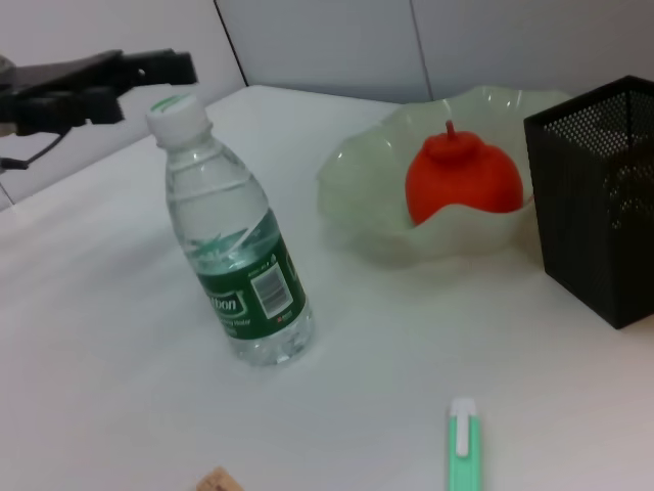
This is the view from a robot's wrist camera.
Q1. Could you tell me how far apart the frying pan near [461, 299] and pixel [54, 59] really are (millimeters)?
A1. Not in view.

Q2. At which pixel can you see a green art knife, and how far away, in millimeters?
A2. [462, 450], 300mm

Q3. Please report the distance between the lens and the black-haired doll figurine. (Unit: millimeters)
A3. Not found.

